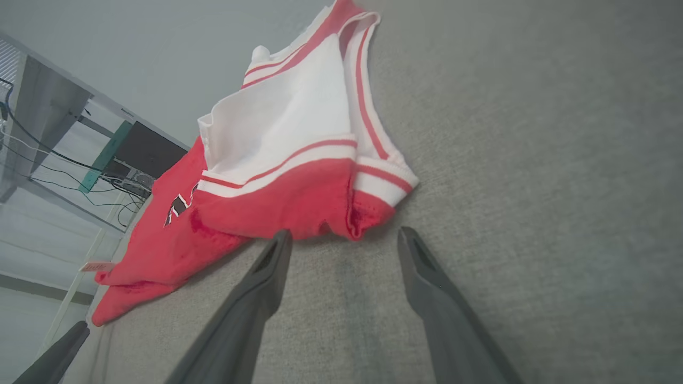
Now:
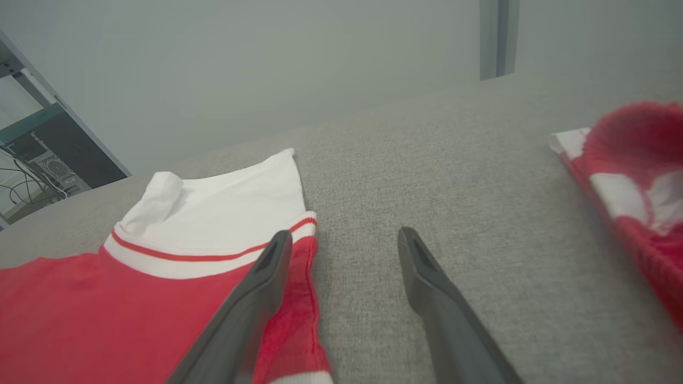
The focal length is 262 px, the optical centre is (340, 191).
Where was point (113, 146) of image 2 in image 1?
[179, 137]
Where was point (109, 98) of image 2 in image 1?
[161, 95]
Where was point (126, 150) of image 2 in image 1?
[190, 136]
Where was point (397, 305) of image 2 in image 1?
[415, 44]
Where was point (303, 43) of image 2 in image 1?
out of view
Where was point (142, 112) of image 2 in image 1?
[189, 96]
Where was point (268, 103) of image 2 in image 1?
[283, 42]
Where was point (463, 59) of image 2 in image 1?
out of view
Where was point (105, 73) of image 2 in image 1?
[150, 73]
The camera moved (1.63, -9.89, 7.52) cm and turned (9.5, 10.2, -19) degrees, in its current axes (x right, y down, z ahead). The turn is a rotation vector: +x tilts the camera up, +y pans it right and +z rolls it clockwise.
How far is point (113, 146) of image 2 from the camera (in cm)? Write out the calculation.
In image 1: (179, 137)
Lens distortion: small
Corrected for the turn = (179, 137) rotated by (-9.5, -10.2, 19) degrees = (138, 115)
Disparity in y = 115 - 146 = -31 px
Pixels from centre = 115 - 191 = -76 px
Depth = (focal length · move down - pixels from centre · move ahead) / disparity = (262 · (-9.89) - (-76) · 7.52) / (-31) = (-2591.18 - (-571.52)) / (-31) = -2019.66 / (-31) = 65.2 cm
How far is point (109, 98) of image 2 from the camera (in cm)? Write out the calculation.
In image 1: (161, 95)
Lens distortion: too large to triangulate
Depth ≈ 55.4 cm
